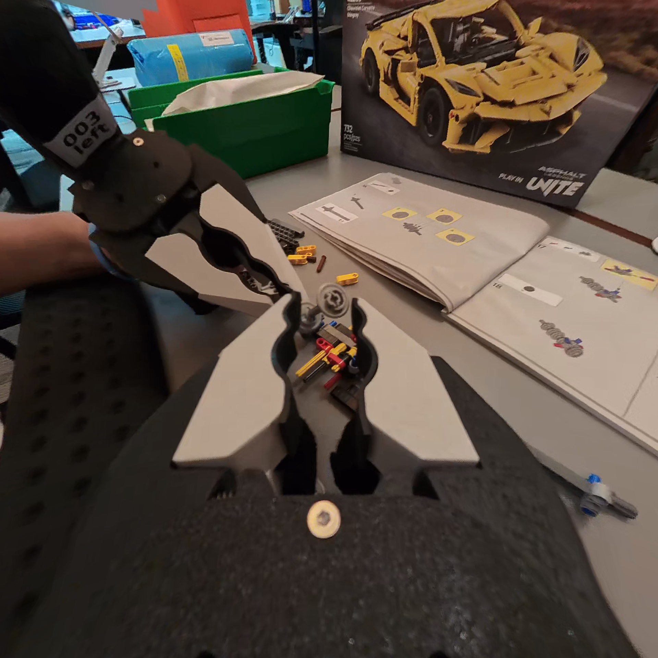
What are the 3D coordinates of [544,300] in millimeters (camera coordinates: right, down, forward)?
(201, -26, 257)

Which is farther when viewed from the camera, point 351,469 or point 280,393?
point 351,469

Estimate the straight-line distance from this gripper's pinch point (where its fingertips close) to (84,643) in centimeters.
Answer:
13.3

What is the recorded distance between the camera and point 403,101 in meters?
0.407

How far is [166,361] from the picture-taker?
238mm

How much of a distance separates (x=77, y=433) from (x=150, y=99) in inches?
22.64

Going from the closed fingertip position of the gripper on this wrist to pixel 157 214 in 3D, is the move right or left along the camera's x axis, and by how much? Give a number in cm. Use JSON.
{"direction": "left", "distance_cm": 10.3}

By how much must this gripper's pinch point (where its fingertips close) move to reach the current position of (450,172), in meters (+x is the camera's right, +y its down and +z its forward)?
(0.187, -0.225, 0.271)

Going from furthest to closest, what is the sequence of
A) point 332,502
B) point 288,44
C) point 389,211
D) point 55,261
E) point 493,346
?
point 288,44 > point 389,211 > point 55,261 > point 493,346 > point 332,502

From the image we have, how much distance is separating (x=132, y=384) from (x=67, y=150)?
5.79 inches

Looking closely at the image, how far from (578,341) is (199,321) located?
13.14 inches

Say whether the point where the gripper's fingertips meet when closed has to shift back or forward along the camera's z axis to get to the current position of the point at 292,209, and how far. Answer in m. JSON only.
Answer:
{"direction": "forward", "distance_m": 0.243}

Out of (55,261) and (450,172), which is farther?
(450,172)

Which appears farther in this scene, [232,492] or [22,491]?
[22,491]

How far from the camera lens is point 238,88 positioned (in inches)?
15.11

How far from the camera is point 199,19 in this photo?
951 mm

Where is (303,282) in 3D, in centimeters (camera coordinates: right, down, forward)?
(-2.7, -5.0, 29.7)

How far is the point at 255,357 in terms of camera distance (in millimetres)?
94

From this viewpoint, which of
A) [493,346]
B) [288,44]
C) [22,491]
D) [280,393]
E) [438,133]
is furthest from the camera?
[288,44]

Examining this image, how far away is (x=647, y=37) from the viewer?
25.4cm

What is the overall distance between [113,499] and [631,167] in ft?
9.379

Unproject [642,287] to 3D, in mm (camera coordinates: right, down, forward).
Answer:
(298, -40, 263)

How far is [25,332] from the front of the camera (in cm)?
23.7

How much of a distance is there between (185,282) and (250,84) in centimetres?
39.3

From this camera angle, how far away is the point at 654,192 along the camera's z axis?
38.3cm

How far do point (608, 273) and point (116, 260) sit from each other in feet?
1.373

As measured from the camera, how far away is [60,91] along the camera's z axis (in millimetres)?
123
